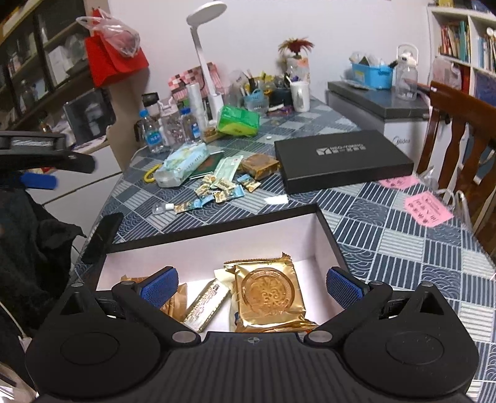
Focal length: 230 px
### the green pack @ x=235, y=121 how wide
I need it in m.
Around 0.133 m.

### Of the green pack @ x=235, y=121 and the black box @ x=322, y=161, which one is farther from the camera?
The green pack.

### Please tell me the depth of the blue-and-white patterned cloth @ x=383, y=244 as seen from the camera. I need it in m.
Around 0.350 m.

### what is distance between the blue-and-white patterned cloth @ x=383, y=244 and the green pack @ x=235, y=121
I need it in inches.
Around 22.8 in.

